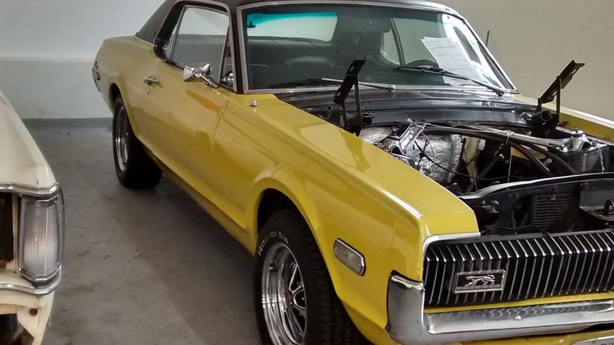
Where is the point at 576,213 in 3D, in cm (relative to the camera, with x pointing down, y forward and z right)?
(15, 255, 97)

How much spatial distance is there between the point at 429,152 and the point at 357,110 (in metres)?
0.42

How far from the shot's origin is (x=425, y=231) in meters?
2.02

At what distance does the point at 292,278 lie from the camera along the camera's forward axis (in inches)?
107

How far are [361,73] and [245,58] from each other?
571 mm

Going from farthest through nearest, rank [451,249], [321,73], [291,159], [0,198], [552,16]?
1. [552,16]
2. [321,73]
3. [291,159]
4. [451,249]
5. [0,198]

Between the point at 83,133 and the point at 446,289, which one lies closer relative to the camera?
the point at 446,289

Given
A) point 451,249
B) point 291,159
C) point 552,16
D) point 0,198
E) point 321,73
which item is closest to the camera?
point 0,198

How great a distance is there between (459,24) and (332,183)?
1881mm

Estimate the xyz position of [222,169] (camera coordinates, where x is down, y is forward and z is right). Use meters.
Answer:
(-0.01, 3.13, -0.38)

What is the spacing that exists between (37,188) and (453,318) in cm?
124

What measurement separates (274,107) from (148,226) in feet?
5.09

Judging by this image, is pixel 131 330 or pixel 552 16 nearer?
pixel 131 330

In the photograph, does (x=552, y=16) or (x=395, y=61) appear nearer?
(x=395, y=61)

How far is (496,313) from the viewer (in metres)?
2.19

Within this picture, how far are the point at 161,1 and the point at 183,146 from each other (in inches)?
146

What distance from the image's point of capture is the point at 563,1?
18.6ft

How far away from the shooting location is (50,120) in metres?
6.58

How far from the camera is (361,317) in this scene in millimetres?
2179

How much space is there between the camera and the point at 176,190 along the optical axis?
489 cm

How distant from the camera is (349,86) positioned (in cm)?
289

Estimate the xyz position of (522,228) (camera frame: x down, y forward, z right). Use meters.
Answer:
(0.19, 2.42, 0.74)

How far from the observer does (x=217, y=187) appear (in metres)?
3.22
